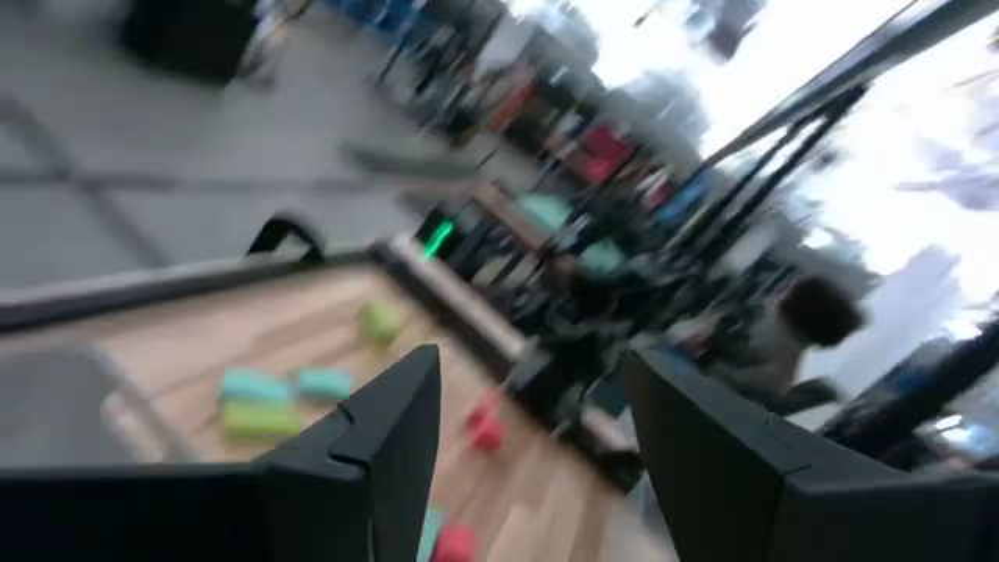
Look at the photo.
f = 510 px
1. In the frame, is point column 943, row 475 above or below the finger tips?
Below.
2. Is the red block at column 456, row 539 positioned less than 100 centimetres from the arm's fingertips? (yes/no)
Yes.
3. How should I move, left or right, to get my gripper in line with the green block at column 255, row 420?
Left.
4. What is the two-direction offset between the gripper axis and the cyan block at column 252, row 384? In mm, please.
Left: 249 millimetres, then down: 195 millimetres.
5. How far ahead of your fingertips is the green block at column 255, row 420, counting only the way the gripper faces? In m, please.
~0.282 metres.
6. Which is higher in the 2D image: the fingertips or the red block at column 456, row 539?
The fingertips.
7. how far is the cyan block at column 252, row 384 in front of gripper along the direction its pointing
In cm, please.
~31.7 centimetres.
